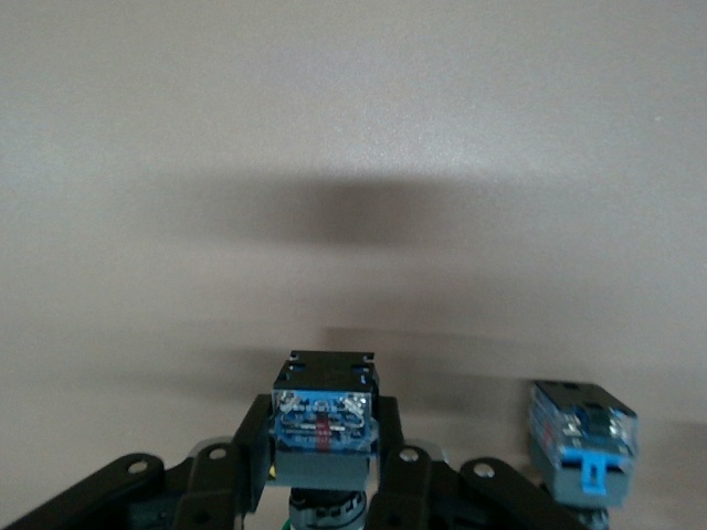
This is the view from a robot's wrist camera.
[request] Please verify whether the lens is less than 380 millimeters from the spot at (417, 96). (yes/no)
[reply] yes
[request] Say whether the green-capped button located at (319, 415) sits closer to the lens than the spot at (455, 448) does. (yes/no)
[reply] yes
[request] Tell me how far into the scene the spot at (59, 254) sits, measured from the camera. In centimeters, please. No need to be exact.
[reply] 21 centimeters.
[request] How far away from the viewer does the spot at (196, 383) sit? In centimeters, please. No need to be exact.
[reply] Its depth is about 21 centimeters.
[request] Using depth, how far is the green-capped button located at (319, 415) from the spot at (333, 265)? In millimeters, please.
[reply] My estimate is 76 millimeters.
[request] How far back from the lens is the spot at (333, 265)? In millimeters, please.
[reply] About 195 millimeters from the camera.
